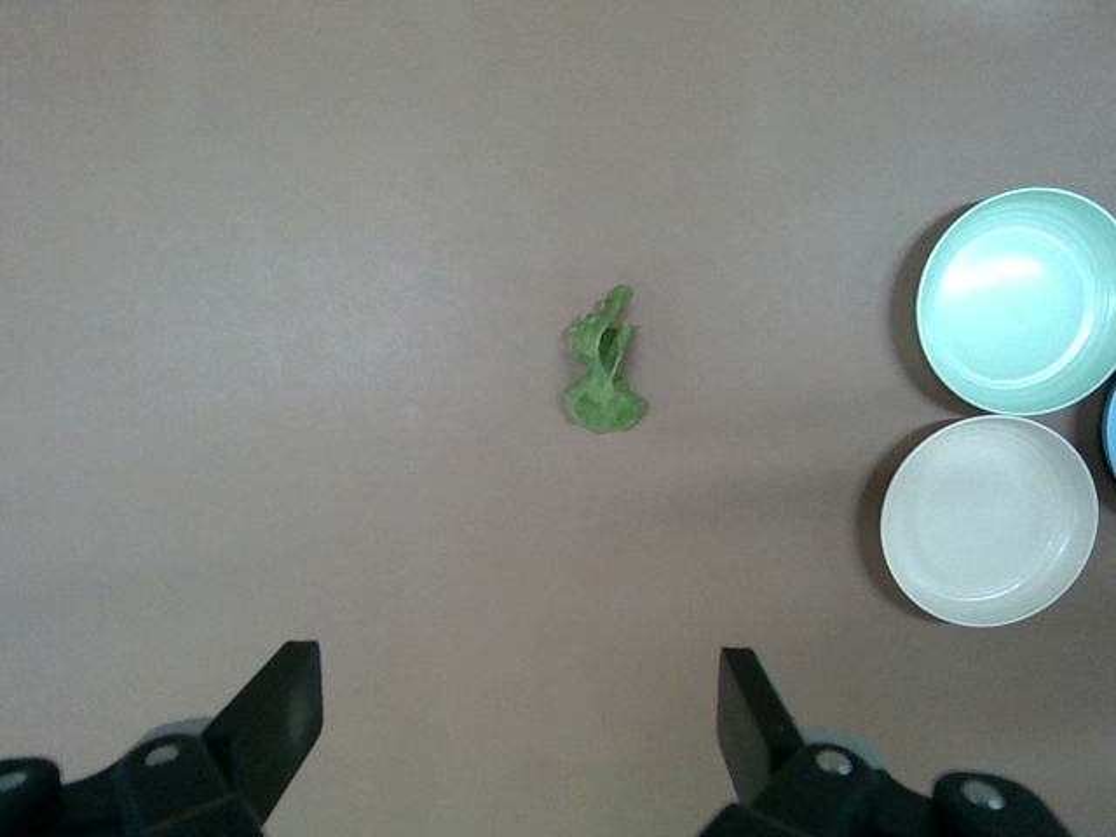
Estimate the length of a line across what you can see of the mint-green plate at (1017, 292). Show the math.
Real size ~ 19.5 cm
Opposite edges: (1015, 190), (1015, 414)
Apparent size = 414 - 190 = 224 px
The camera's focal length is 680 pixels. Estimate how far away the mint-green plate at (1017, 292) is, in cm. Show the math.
Distance = focal length * real size / apparent size = 680 * 19.5 / 224 = 59.2 cm
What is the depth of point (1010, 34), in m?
0.59
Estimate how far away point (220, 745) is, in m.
0.11
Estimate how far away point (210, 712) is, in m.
0.66
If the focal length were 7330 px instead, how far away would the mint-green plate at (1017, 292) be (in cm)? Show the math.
Distance = focal length * real size / apparent size = 7330 * 19.5 / 224 = 638.1 cm
